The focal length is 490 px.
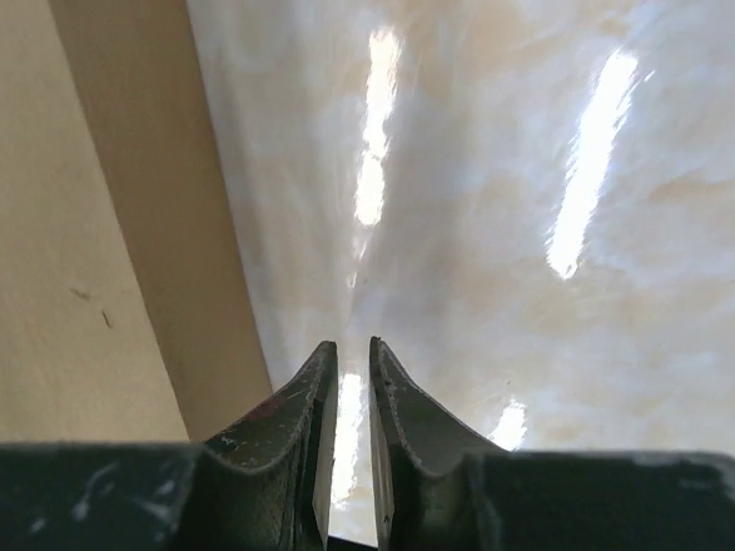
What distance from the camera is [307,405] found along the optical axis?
0.09 metres

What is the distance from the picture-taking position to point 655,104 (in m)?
0.12

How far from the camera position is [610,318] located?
15.1 centimetres

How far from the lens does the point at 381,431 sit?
0.305 feet

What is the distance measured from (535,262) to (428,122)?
53mm

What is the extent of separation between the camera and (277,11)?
13.3cm

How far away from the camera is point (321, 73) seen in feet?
0.45

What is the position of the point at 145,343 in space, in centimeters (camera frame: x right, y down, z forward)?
(-5.5, 1.7, 12.0)

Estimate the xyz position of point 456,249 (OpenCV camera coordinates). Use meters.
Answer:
(0.027, -0.008, 0.152)

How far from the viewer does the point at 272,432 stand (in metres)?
0.08

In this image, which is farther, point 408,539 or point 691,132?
point 691,132

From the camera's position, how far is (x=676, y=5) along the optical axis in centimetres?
11.6

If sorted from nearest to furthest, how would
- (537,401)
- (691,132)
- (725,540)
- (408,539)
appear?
(725,540) < (408,539) < (691,132) < (537,401)

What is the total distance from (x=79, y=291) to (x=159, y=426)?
0.138 feet

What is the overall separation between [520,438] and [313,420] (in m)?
0.12

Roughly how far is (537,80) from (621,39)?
0.02 m

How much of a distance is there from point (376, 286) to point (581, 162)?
0.234 feet

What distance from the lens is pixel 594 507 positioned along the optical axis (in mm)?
31

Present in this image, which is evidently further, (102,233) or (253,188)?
(253,188)

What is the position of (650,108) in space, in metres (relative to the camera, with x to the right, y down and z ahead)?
(0.072, -0.043, 0.125)

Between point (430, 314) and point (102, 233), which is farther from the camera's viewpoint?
point (430, 314)

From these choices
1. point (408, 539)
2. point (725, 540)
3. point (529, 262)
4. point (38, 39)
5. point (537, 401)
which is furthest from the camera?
point (537, 401)

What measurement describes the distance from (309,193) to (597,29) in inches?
3.49
